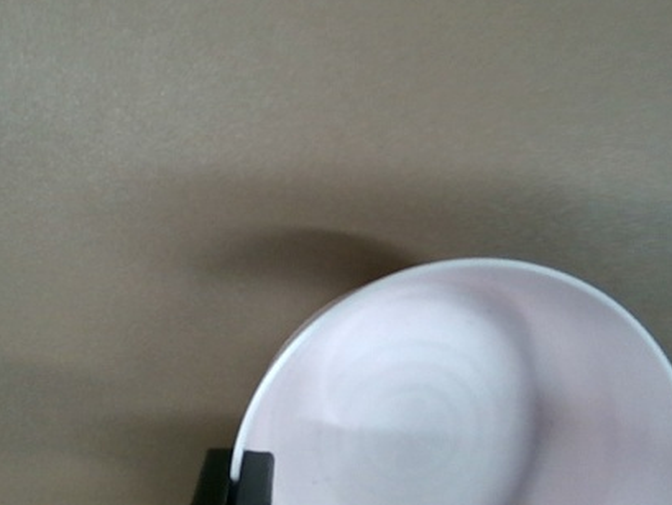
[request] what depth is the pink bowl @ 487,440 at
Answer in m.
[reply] It's 0.195 m away.
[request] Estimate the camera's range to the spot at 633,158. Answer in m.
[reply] 0.197 m, roughly.
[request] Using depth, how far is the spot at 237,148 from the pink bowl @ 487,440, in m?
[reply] I'd say 0.115 m.
